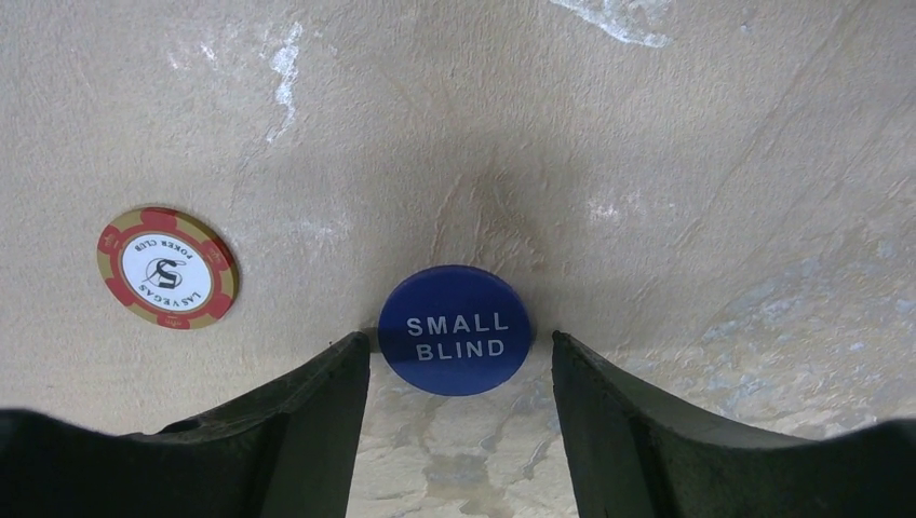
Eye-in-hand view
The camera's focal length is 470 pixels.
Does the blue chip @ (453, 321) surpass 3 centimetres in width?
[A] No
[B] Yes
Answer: [B] Yes
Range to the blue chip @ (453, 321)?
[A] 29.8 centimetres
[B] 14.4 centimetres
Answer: [B] 14.4 centimetres
